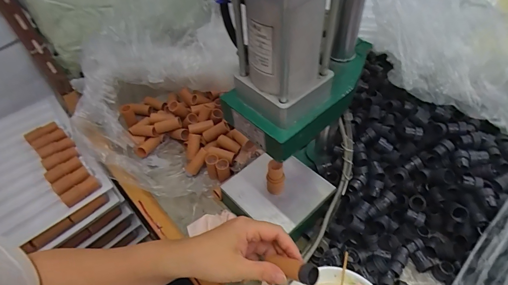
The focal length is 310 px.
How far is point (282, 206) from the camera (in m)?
0.450
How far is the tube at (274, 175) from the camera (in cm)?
43.1
